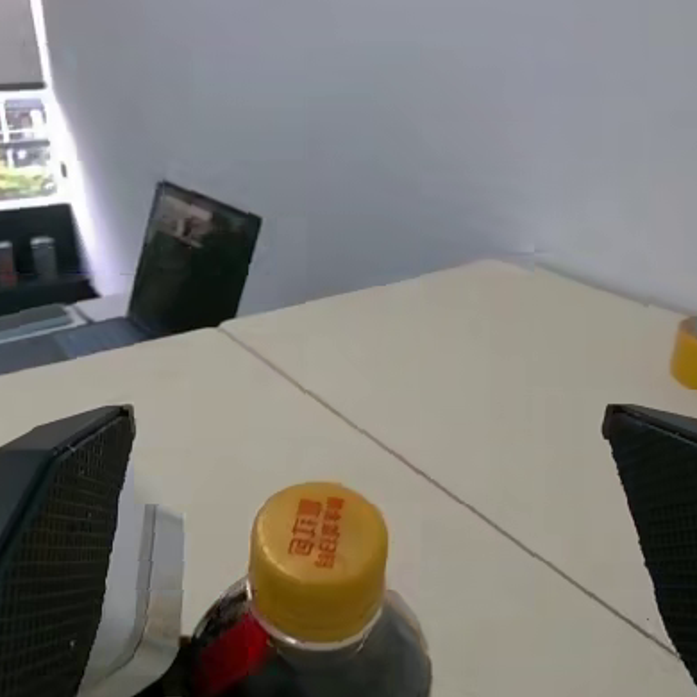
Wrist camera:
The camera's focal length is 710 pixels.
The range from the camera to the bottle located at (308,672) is 6.0 inches.
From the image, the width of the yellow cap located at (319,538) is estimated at 1.1 inches.
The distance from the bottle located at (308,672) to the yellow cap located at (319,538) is 1.2 inches.
